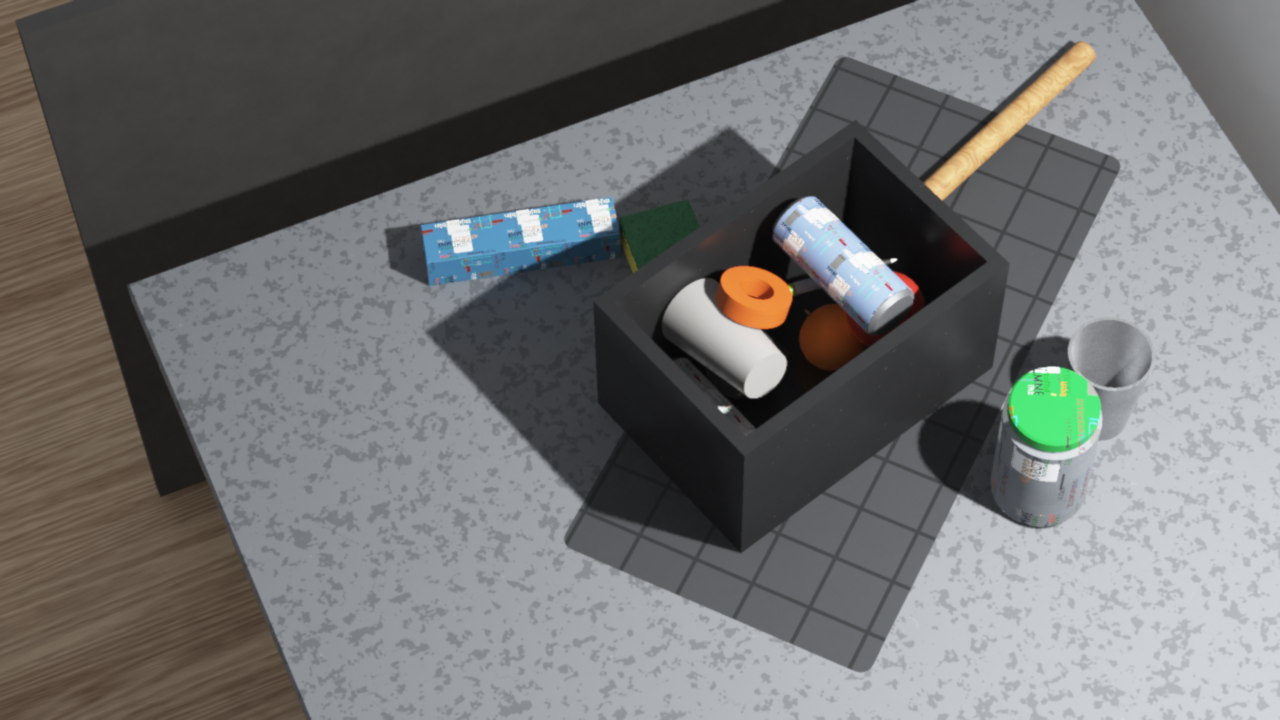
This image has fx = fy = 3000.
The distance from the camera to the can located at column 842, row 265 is two hundred fifty-nine centimetres.
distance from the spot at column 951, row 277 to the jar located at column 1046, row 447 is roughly twenty-one centimetres
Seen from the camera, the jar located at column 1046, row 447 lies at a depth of two hundred fifty-two centimetres.
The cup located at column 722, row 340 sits two hundred sixty centimetres from the camera.
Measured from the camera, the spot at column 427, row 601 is two hundred sixty-one centimetres away.
